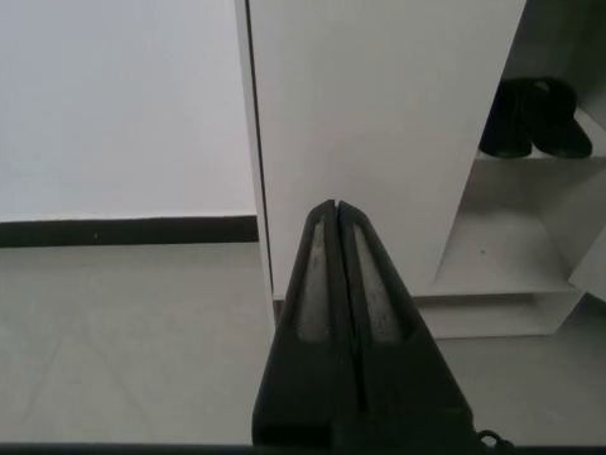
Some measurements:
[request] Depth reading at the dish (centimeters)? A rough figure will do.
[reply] I can't spot any dish.
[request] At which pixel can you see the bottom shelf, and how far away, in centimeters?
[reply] x=506, y=253, 68 cm
